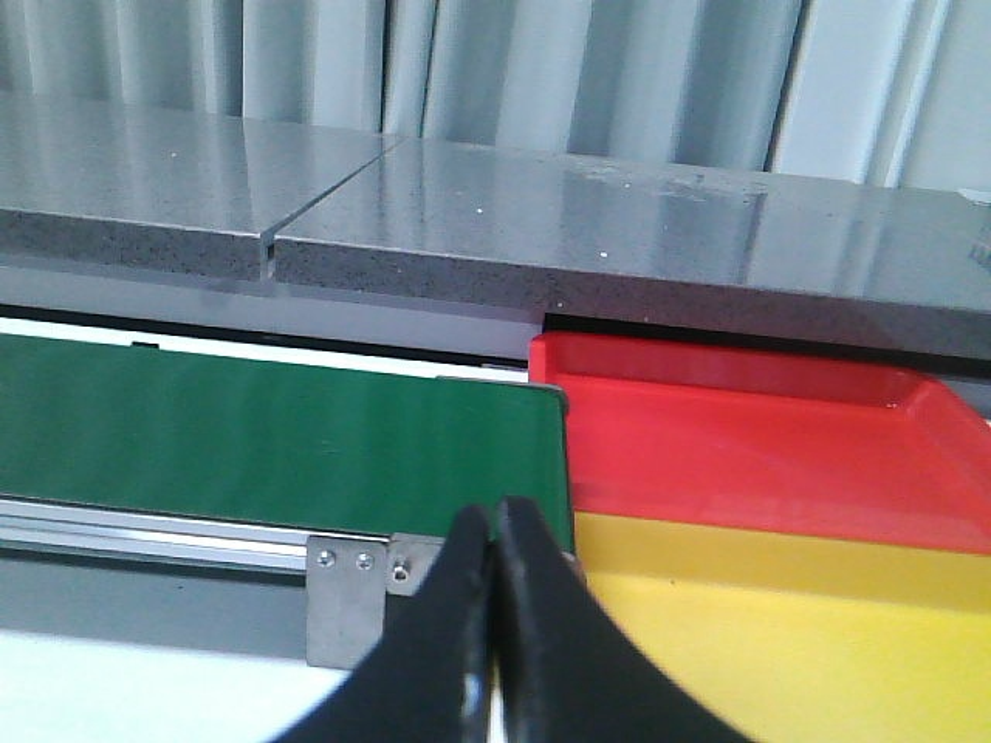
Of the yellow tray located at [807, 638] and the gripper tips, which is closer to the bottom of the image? the yellow tray located at [807, 638]
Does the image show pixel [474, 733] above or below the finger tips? below
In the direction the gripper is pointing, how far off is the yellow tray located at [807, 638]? approx. 203 mm
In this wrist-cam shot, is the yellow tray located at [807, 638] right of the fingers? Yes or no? yes
